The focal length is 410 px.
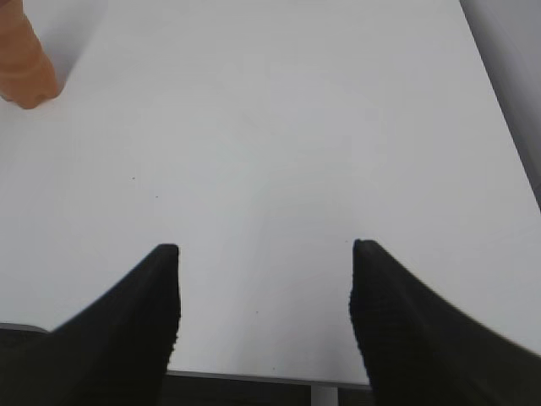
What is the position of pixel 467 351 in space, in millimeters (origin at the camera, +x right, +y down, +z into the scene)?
(32, 27, 69)

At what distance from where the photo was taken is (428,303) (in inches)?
3.36

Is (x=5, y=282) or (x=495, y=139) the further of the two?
(x=495, y=139)

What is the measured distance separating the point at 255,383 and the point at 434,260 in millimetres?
182

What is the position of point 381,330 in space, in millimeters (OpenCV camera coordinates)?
(25, 33, 96)

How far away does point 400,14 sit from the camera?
0.600 m

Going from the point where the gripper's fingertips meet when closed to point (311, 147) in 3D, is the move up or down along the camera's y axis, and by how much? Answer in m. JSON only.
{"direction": "up", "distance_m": 0.068}

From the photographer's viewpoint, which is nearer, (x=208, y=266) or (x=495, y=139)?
(x=208, y=266)

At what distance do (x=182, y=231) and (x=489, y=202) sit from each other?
11.52 inches

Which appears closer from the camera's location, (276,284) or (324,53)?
(276,284)

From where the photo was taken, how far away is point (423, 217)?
389mm

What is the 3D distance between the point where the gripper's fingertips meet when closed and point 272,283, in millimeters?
228

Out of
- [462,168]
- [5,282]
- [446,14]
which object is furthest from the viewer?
[446,14]

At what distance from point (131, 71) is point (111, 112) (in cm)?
7.0

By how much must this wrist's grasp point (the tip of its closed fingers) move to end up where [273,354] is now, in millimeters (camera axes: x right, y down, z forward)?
(2, 98, 188)

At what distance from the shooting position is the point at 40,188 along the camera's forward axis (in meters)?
0.387

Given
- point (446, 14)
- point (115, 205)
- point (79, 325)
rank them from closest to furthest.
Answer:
point (79, 325)
point (115, 205)
point (446, 14)

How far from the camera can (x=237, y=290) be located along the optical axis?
33.7 centimetres

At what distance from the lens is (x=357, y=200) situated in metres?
0.398

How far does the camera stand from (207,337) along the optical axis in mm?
313

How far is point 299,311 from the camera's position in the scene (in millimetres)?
329

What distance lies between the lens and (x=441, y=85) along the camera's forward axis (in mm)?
507

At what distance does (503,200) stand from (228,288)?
10.92 inches

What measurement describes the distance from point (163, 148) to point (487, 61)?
0.446 metres

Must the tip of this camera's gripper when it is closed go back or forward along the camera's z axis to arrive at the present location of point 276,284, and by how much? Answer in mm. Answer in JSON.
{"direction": "forward", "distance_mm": 221}

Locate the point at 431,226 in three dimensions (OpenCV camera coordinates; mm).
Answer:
(147, 36, 384)

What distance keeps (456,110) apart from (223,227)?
30.5 cm
